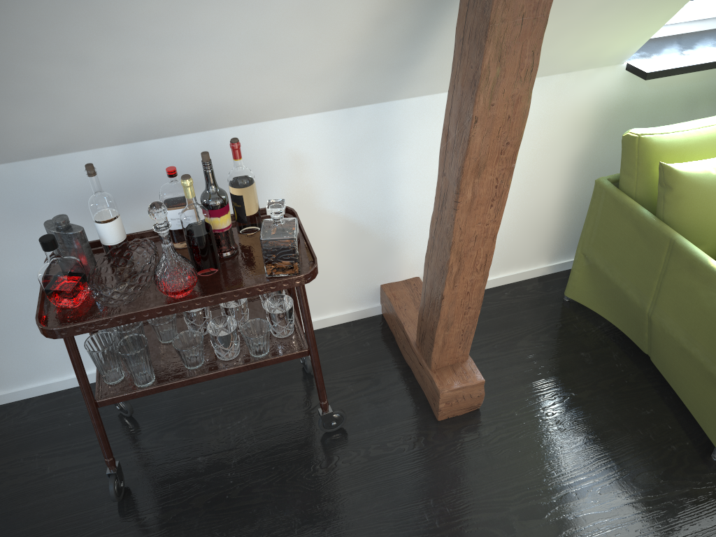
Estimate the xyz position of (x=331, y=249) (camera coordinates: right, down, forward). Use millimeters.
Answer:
(-105, -75, 2411)

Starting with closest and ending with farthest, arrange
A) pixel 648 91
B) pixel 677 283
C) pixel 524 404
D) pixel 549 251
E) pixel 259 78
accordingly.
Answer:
pixel 259 78 → pixel 677 283 → pixel 524 404 → pixel 648 91 → pixel 549 251

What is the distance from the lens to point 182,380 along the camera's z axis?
1.87 meters

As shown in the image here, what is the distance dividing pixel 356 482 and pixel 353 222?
0.94 meters

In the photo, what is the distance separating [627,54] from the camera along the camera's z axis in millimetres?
2251

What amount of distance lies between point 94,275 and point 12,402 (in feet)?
3.36

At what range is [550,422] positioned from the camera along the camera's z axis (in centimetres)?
219

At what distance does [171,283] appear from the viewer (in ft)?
5.37

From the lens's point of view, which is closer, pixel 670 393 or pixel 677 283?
pixel 677 283

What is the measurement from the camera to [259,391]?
236cm

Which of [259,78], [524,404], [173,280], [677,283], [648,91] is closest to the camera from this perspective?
[173,280]

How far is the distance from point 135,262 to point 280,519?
2.98 feet

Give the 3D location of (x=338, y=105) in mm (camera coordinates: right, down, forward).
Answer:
(-66, -539, 2055)

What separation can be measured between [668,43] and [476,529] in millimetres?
1997

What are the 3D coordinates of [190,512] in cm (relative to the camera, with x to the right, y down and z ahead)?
(-53, 77, 197)

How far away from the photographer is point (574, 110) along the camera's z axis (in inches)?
93.6

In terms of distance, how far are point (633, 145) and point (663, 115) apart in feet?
1.64

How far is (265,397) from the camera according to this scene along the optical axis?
2335 mm

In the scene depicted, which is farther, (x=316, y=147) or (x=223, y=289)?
(x=316, y=147)

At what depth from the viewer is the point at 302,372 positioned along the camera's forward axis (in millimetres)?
2430

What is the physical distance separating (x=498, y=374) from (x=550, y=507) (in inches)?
22.3

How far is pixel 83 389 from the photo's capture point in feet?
5.78

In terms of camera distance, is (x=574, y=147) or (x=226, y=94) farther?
(x=574, y=147)
